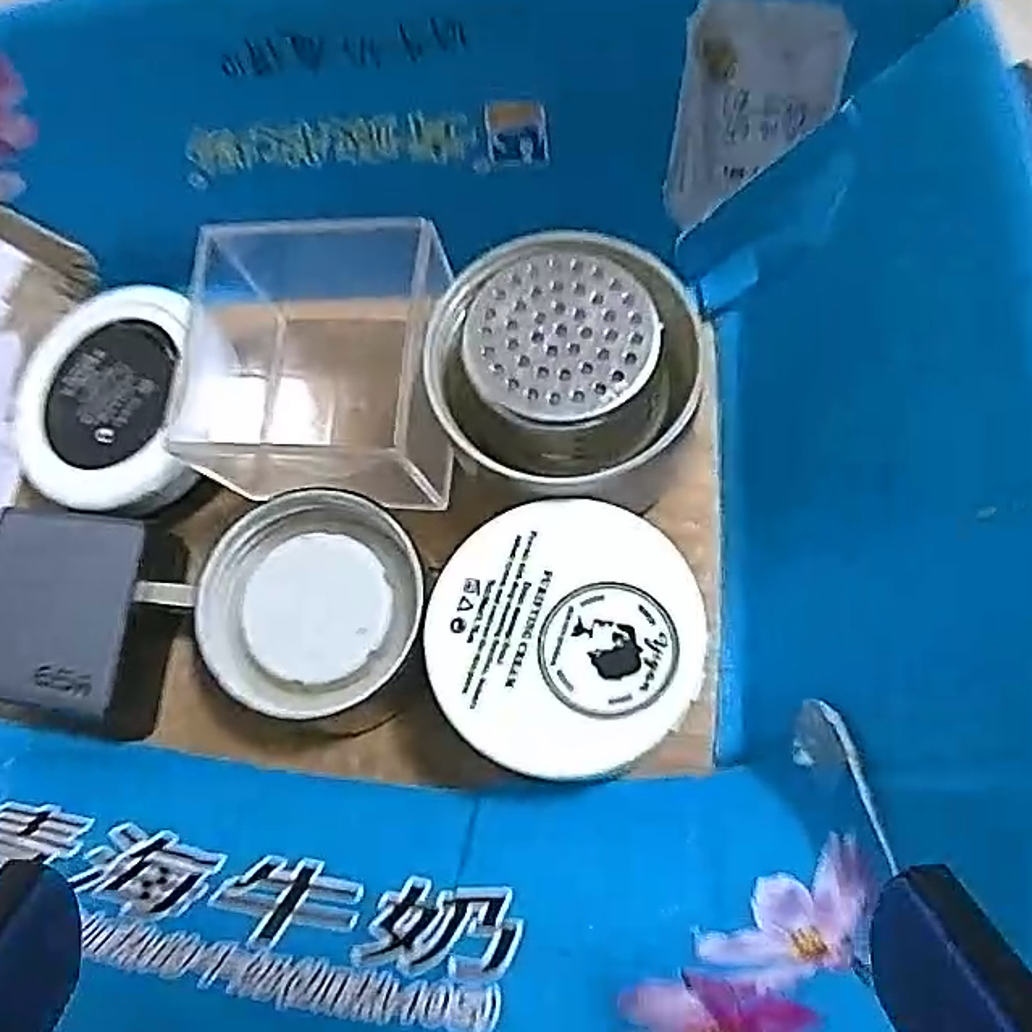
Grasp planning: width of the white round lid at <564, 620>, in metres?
roughly 0.065 metres
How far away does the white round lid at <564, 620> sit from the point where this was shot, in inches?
The camera is 8.9 inches from the white round lid at <564, 620>.
